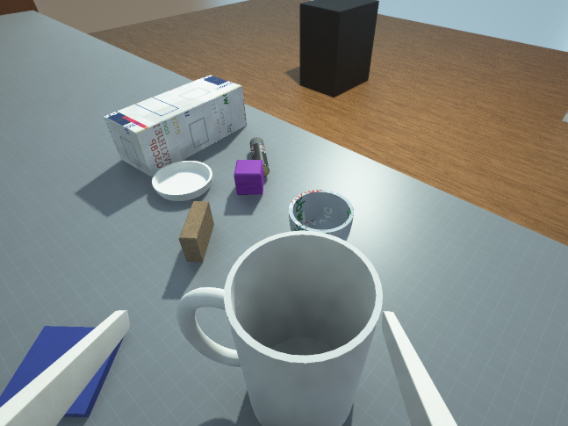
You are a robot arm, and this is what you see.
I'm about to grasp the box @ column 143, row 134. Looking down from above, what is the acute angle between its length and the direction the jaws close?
54 deg.
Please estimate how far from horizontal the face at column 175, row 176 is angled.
1 deg.
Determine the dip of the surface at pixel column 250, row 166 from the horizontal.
0 deg.
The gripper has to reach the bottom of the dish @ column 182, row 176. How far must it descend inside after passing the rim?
1cm.
